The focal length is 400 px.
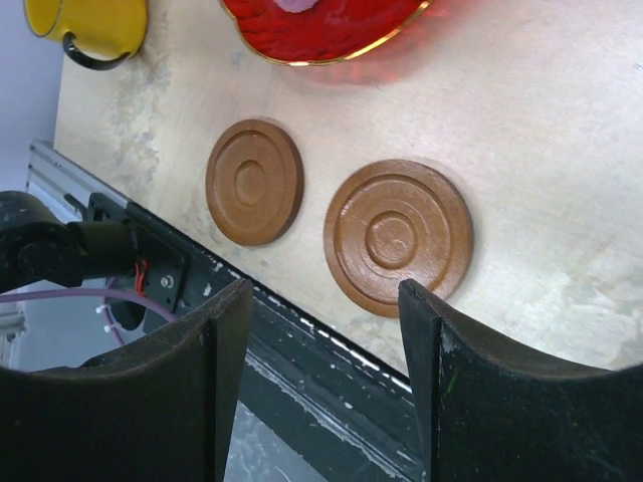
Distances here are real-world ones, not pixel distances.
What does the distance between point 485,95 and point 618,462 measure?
0.242 metres

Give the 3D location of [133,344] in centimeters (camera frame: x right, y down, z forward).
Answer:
(-4.4, 2.2, 8.8)

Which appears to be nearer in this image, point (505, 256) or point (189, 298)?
point (505, 256)

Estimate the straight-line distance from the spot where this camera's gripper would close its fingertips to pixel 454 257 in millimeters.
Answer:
128

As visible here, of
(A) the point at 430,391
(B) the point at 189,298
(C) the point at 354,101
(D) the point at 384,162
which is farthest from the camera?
(B) the point at 189,298

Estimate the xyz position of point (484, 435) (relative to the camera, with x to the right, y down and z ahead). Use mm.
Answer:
(28, 33, 69)

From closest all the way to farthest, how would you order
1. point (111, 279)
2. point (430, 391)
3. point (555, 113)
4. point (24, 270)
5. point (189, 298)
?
point (430, 391)
point (555, 113)
point (24, 270)
point (189, 298)
point (111, 279)

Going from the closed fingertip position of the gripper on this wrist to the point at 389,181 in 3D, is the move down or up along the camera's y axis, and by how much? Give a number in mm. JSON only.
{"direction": "up", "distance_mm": 60}

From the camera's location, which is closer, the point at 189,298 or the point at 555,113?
the point at 555,113

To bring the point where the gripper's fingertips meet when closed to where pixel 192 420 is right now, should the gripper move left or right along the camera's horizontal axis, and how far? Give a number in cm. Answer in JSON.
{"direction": "left", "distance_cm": 2.8}

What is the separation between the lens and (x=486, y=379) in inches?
2.67

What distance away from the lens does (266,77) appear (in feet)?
1.114

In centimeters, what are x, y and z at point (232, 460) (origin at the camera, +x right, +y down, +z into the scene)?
(-9.4, 20.9, 38.2)

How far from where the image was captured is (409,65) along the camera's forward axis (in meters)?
0.269

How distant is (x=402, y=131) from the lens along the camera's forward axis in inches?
10.82

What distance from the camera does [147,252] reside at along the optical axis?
431 millimetres

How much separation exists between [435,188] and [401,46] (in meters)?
0.104

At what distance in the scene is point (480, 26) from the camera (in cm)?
24.2

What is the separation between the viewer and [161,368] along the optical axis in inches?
2.77

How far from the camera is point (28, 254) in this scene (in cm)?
33.2

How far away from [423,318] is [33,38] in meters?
0.682

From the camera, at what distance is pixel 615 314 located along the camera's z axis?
21.3 centimetres

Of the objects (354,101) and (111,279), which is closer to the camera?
(354,101)

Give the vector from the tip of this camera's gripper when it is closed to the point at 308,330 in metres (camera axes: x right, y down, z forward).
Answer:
(-0.015, 0.054, 0.177)

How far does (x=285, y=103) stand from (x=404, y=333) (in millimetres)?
249

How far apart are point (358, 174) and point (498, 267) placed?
113 millimetres

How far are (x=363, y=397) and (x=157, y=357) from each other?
9.87 inches
